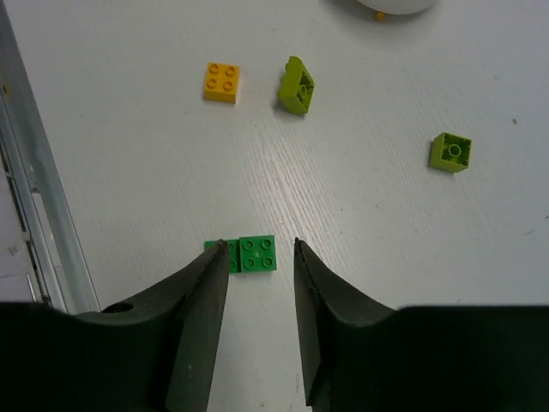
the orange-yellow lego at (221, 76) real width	3.2 centimetres
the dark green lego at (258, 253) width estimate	3.0 centimetres
